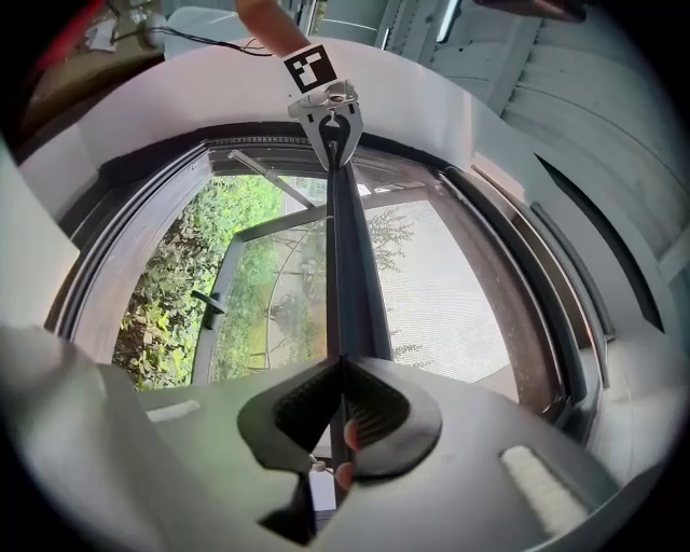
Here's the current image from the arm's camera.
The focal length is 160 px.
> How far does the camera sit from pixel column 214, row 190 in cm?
53.6
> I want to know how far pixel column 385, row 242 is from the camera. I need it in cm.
45.2
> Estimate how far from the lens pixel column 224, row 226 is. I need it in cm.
66.9
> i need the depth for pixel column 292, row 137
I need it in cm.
34.3
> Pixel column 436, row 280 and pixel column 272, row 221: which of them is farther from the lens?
pixel column 272, row 221
